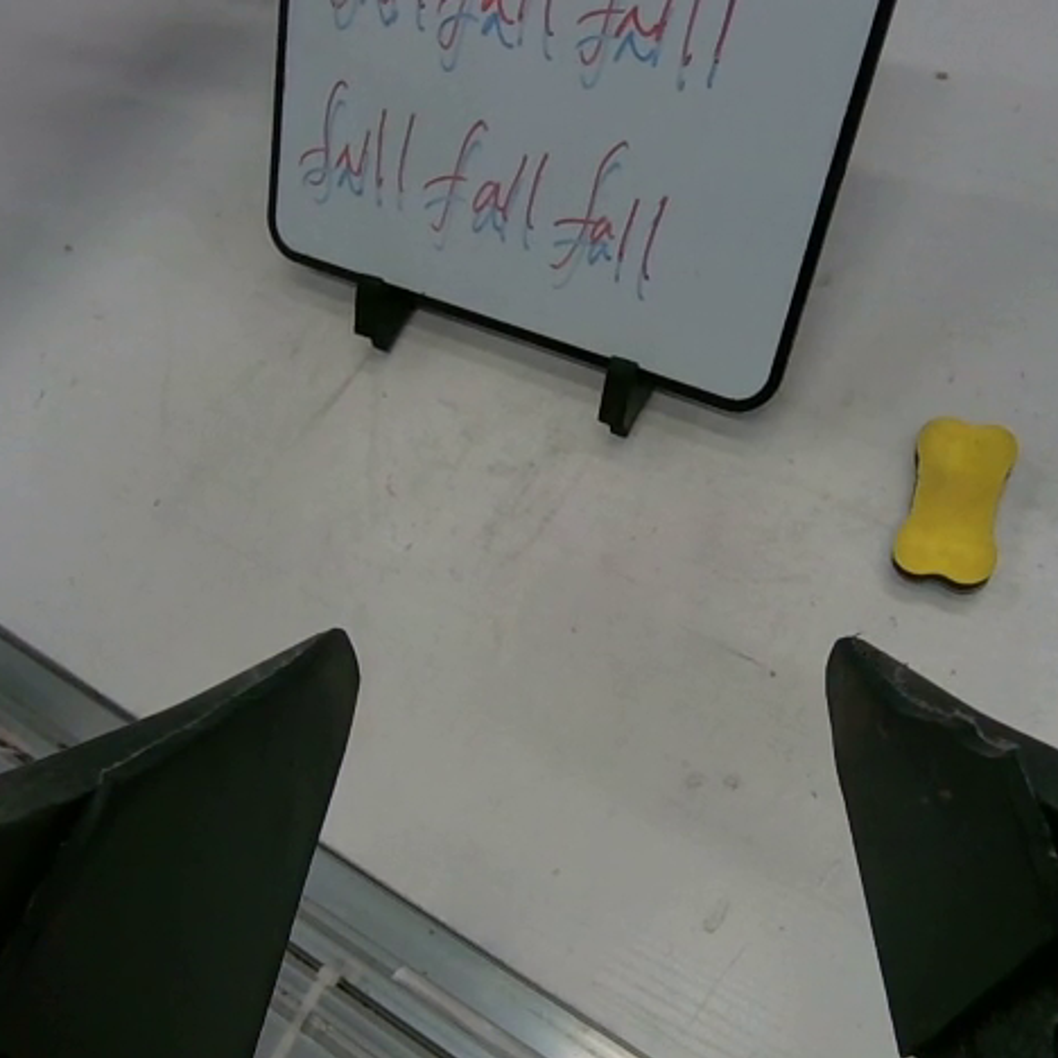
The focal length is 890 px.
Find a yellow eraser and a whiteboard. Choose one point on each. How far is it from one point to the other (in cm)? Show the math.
Yellow eraser: pixel (966, 462), depth ≈ 36.8 cm
Whiteboard: pixel (604, 179), depth ≈ 38.9 cm
Offset in the image plane ≈ 19.7 cm
Depth offset = 38.9 - 36.8 = 2.1 cm
Total distance = sqrt(offset in the image plane^2 + depth offset^2) = sqrt(19.7^2 + 2.1^2) = 19.8 cm
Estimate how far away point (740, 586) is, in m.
0.391
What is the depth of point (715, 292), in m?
0.382
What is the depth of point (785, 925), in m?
0.341
